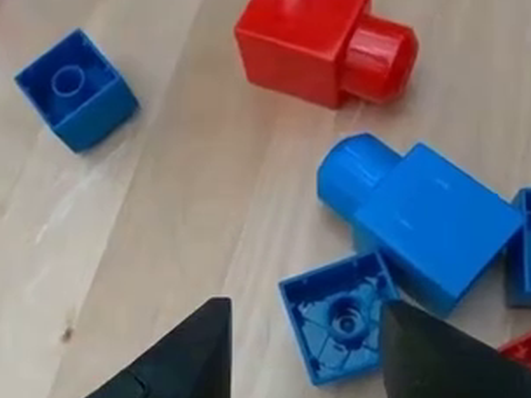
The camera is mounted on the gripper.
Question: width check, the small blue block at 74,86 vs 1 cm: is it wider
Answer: yes

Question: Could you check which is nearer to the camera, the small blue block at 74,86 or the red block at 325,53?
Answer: the red block

